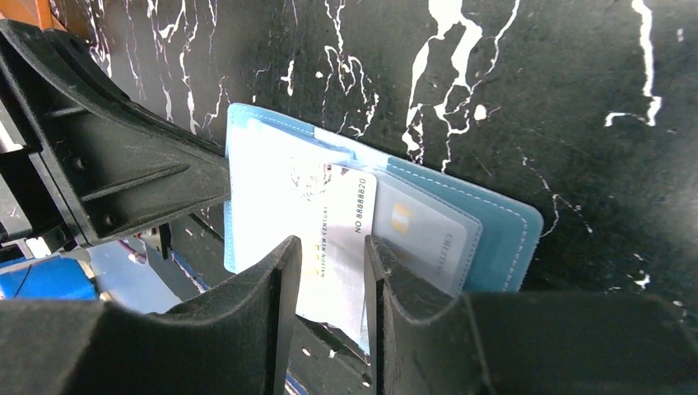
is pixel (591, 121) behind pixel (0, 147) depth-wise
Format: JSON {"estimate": false}
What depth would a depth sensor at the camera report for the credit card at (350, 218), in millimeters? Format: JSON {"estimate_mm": 153}
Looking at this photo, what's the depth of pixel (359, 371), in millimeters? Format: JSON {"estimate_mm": 204}
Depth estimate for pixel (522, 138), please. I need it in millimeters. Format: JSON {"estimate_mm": 108}
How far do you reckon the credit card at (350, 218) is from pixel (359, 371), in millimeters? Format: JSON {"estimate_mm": 104}
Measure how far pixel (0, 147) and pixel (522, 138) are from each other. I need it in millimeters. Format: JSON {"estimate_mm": 199}
